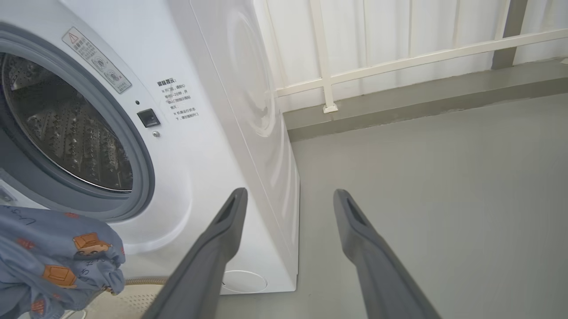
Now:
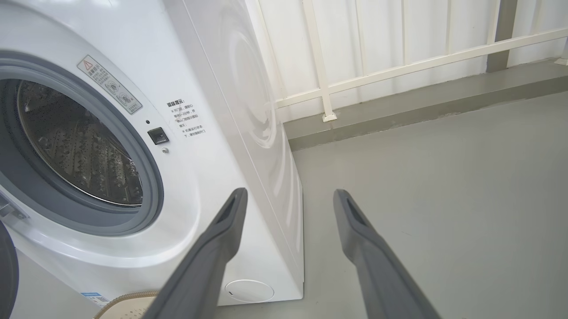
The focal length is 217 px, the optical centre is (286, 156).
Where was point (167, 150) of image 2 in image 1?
[157, 134]
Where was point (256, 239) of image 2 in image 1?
[250, 230]
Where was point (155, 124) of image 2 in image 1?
[145, 105]
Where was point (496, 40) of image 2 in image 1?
[504, 36]
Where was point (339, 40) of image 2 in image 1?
[343, 28]
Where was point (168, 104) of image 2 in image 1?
[159, 83]
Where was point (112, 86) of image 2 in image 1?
[100, 62]
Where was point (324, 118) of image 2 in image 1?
[324, 110]
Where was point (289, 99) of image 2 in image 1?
[290, 89]
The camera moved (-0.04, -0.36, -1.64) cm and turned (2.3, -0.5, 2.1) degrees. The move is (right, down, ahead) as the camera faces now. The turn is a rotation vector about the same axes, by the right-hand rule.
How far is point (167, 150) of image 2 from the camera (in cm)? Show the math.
Same point in image 1: (157, 134)
Lens distortion: small
Corrected for the turn = (157, 134) rotated by (-2.3, 0.5, -2.1) degrees = (159, 148)
Disparity in x = 159 - 167 = -8 px, too small to triangulate
Depth by eye: about 30.3 cm
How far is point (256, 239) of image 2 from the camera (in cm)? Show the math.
Same point in image 1: (250, 230)
Lens distortion: small
Corrected for the turn = (250, 230) rotated by (-2.3, 0.5, -2.1) degrees = (254, 241)
Disparity in x = 254 - 256 = -2 px, too small to triangulate
Depth by eye: about 36.4 cm
